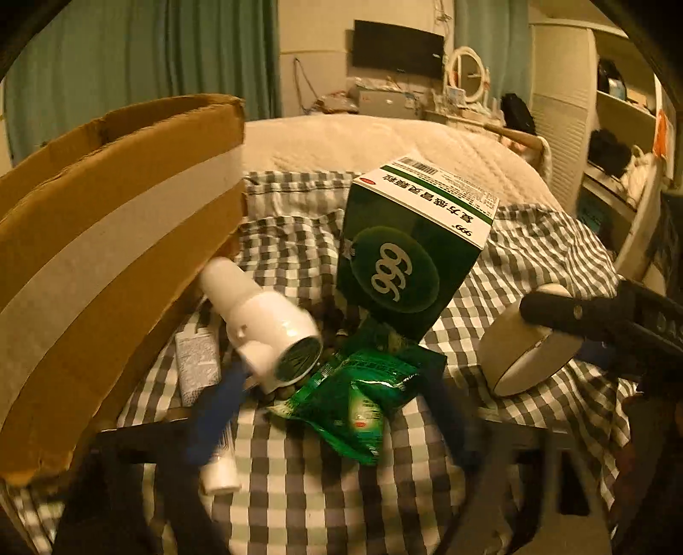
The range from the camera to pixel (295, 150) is 30.9 centimeters.
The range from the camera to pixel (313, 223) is 24.9 centimeters.
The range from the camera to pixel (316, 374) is 14.7 centimeters.
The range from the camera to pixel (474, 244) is 10.4 centimeters.
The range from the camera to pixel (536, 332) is 10.0 centimeters.
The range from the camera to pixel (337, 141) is 32.9 centimeters.
